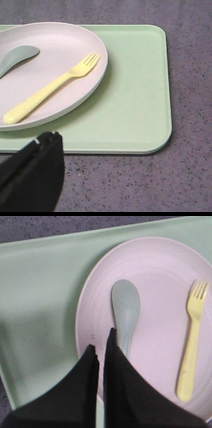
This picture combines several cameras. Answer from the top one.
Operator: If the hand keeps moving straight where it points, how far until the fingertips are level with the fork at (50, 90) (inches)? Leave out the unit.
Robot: 9.6
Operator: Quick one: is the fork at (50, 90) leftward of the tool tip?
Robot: Yes
